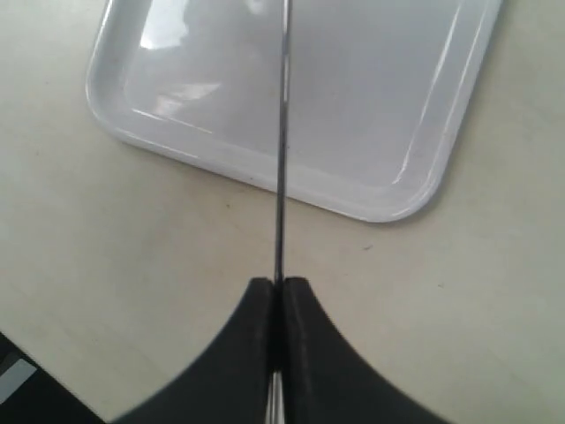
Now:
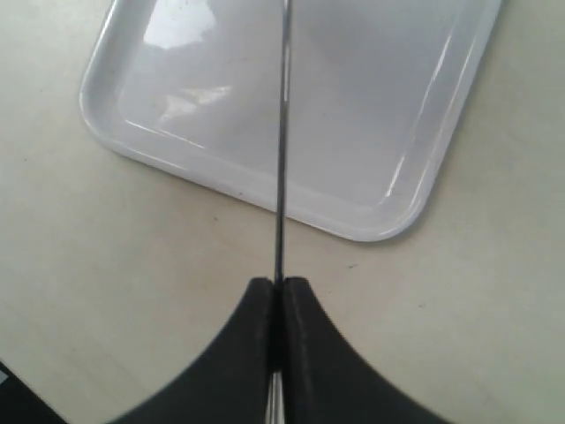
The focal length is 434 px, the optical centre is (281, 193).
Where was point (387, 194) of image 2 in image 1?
[401, 173]
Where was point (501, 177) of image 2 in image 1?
[518, 150]
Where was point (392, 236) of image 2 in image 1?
[407, 215]
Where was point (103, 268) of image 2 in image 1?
[119, 258]
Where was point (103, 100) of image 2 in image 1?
[109, 90]
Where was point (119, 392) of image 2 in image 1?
[141, 379]
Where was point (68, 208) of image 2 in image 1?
[80, 200]
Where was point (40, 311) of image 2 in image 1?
[59, 303]
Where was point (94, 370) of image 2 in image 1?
[115, 358]
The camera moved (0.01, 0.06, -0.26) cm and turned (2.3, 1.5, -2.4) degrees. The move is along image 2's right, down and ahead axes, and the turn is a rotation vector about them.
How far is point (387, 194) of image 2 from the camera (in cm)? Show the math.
Same point in image 1: (401, 173)
Lens distortion: small
Corrected for the turn = (401, 173) rotated by (-2.3, -1.5, 2.4) degrees = (389, 195)
Shift in x = 389 − 387 = 2 px, too small to triangulate
Depth by eye ≈ 22.0 cm
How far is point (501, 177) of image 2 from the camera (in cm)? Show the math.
Same point in image 1: (518, 150)
Lens distortion: small
Corrected for the turn = (518, 150) rotated by (-2.3, -1.5, 2.4) degrees = (504, 178)
Shift in x = 504 − 501 = 3 px, too small to triangulate
Depth by eye ≈ 21.7 cm
